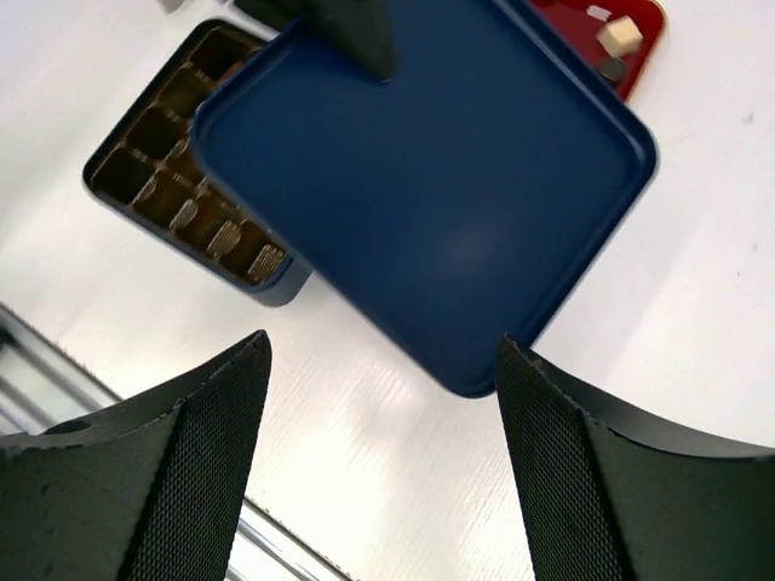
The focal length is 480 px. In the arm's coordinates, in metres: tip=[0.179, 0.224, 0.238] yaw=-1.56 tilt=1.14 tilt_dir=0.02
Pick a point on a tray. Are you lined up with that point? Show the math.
Tray: at (453, 193)
Going straight down, the gripper lands at: (392, 391)
Error right in the image: about 0.033 m
Error up in the image: about 0.088 m
Image right, in the arm's axes = (cos(yaw), sin(yaw)) = (cos(-1.56), sin(-1.56)) = (0.011, -1.000)
Image up, in the arm's axes = (-sin(yaw), cos(yaw)) = (1.000, 0.011)
Move = error right * image right + error up * image up = 0.033 * (0.011, -1.000) + 0.088 * (1.000, 0.011) = (0.088, -0.032) m
Target = tip + move = (0.179, 0.224) + (0.088, -0.032) = (0.267, 0.192) m
Distance to move = sqrt(0.088^2 + (-0.032)^2) = 0.094 m
Lined up (within 0.02 m)? 0.094 >= 0.02, so no
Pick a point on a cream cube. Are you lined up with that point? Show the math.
Cream cube: at (620, 36)
Going straight down, the gripper lands at: (392, 391)
Error right in the image: about 0.203 m
Error up in the image: about 0.309 m
Image right, in the arm's axes = (cos(yaw), sin(yaw)) = (cos(-1.56), sin(-1.56)) = (0.011, -1.000)
Image up, in the arm's axes = (-sin(yaw), cos(yaw)) = (1.000, 0.011)
Move = error right * image right + error up * image up = 0.203 * (0.011, -1.000) + 0.309 * (1.000, 0.011) = (0.311, -0.200) m
Target = tip + move = (0.179, 0.224) + (0.311, -0.200) = (0.490, 0.024) m
Distance to move = sqrt(0.311^2 + (-0.200)^2) = 0.370 m
Lined up (within 0.02 m)? 0.370 >= 0.02, so no
